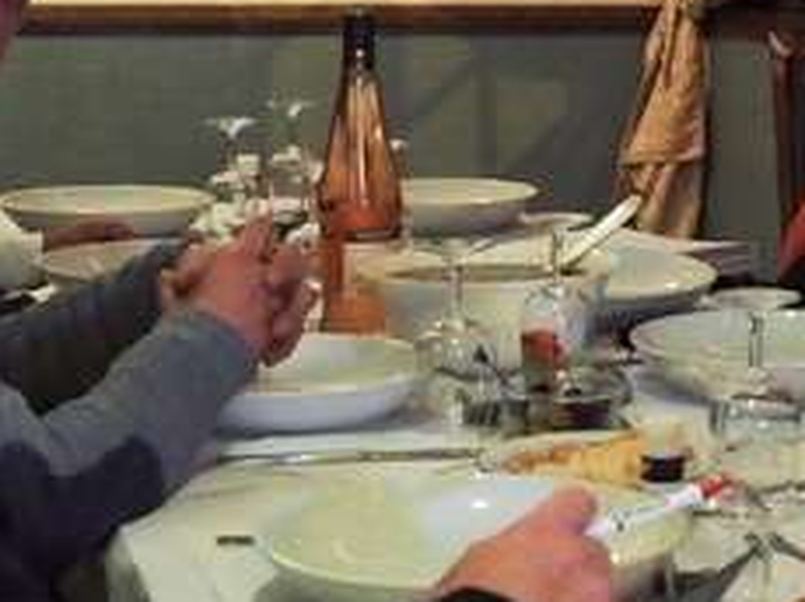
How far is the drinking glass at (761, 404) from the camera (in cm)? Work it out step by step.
Edge pixels: (759, 286), (759, 495)
True size ≈ 13.5 cm
Apparent size = 495 - 286 = 209 px
Focal length ≈ 2300 px
Depth = focal length * true size / apparent size = 2300 * 13.5 / 209 = 148.6 cm
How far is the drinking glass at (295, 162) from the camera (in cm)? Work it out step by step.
Edge pixels: (291, 98), (291, 226)
True size ≈ 15.4 cm
Apparent size = 226 - 98 = 128 px
Depth = focal length * true size / apparent size = 2300 * 15.4 / 128 = 276.7 cm
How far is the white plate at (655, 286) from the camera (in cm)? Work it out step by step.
Edge pixels: (604, 285), (711, 285)
True size ≈ 11.0 cm
Apparent size = 711 - 604 = 107 px
Depth = focal length * true size / apparent size = 2300 * 11.0 / 107 = 236.4 cm
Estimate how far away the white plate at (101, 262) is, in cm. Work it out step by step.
Edge pixels: (36, 265), (168, 243)
True size ≈ 15.2 cm
Apparent size = sqrt((168 - 36)^2 + (265 - 243)^2) = 134 px
Depth = focal length * true size / apparent size = 2300 * 15.2 / 134 = 260.9 cm
